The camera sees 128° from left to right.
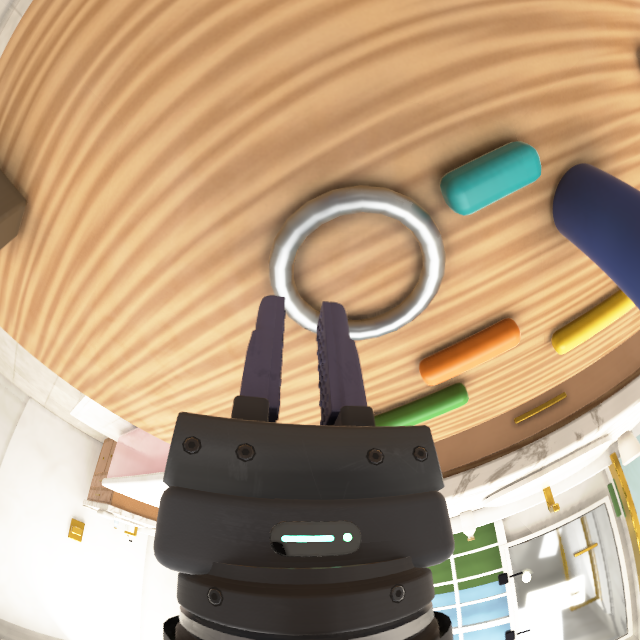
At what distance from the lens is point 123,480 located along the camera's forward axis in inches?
46.57

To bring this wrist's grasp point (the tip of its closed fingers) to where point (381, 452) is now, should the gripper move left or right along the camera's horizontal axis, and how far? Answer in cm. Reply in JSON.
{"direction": "right", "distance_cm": 2.4}

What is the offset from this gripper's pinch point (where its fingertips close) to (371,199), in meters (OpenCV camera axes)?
(0.032, -0.053, -0.006)

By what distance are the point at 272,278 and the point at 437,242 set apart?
0.092 m

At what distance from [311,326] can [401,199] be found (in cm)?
9.3

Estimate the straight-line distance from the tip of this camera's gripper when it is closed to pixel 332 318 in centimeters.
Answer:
1.9

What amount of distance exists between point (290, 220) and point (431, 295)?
0.307 ft

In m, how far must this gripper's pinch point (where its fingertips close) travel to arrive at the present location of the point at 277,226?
0.051

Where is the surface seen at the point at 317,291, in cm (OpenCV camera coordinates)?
(-0.2, -1.8, 17.6)

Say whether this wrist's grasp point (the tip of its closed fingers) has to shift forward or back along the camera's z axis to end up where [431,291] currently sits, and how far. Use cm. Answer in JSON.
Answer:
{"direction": "forward", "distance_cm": 3.2}

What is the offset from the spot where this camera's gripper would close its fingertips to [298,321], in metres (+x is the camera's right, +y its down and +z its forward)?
(-0.005, 0.004, 0.045)

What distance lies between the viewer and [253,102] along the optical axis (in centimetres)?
10.1

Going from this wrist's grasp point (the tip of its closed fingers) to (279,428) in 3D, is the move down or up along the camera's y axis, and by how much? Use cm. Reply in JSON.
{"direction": "down", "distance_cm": 3.0}

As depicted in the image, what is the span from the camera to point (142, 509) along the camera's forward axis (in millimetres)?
1679

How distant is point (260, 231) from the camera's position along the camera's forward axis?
14.8cm

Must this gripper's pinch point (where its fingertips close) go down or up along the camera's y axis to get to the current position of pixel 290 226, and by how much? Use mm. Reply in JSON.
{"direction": "up", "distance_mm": 42}

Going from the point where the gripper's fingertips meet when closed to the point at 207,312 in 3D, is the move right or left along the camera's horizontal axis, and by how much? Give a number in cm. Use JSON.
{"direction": "left", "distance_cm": 6.8}

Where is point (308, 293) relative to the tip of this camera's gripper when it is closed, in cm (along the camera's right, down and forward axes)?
(0.1, -1.3, 4.7)

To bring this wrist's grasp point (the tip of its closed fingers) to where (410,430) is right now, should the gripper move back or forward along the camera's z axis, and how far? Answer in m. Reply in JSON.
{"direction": "back", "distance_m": 0.058}

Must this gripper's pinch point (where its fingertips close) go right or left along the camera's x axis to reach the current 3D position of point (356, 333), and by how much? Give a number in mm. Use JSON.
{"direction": "right", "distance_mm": 32}
